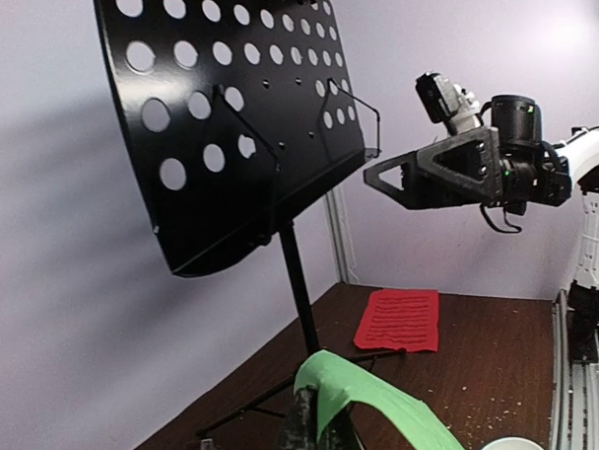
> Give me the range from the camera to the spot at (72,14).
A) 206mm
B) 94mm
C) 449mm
C) 449mm
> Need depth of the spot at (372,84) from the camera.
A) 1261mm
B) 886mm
B) 886mm
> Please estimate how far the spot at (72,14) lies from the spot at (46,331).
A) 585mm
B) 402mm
A) 585mm
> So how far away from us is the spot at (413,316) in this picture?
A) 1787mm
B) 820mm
B) 820mm
